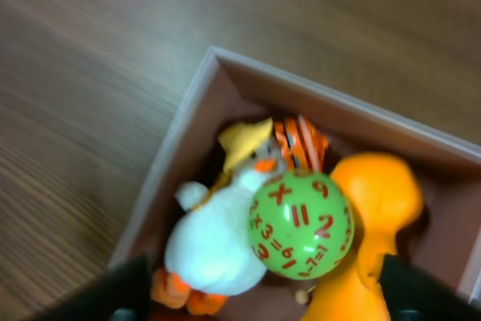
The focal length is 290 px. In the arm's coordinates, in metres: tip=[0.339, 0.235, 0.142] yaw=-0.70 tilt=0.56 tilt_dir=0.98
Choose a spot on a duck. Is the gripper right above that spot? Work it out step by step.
Duck: at (371, 175)
Spot straight below the gripper: (282, 236)
Gap right in the picture ~ 0.060 m
Gap up in the picture ~ 0.037 m
Picture right, in the arm's axes = (cos(yaw), sin(yaw)) = (cos(-0.70), sin(-0.70)) = (0.765, -0.644)
Picture up, in the arm's axes = (-sin(yaw), cos(yaw)) = (0.644, 0.765)
Move = gap right * picture right + gap up * picture up = 0.060 * (0.765, -0.644) + 0.037 * (0.644, 0.765) = (0.070, -0.010) m
New position = tip + move = (0.339, 0.235) + (0.070, -0.010) = (0.409, 0.225) m
Distance to move = sqrt(0.070**2 + (-0.010)**2) = 0.071 m
Lined up (within 0.02 m)? 0.071 >= 0.02, so no
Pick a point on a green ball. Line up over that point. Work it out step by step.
Green ball: at (300, 218)
Spot straight below the gripper: (282, 236)
Gap right in the picture ~ 0.009 m
Gap up in the picture ~ 0.011 m
Picture right, in the arm's axes = (cos(yaw), sin(yaw)) = (cos(-0.70), sin(-0.70)) = (0.765, -0.644)
Picture up, in the arm's axes = (-sin(yaw), cos(yaw)) = (0.644, 0.765)
Move = gap right * picture right + gap up * picture up = 0.009 * (0.765, -0.644) + 0.011 * (0.644, 0.765) = (0.014, 0.003) m
New position = tip + move = (0.339, 0.235) + (0.014, 0.003) = (0.353, 0.238) m
Distance to move = sqrt(0.014**2 + 0.003**2) = 0.014 m
Lined up already (within 0.02 m)? 0.014 < 0.02, so yes
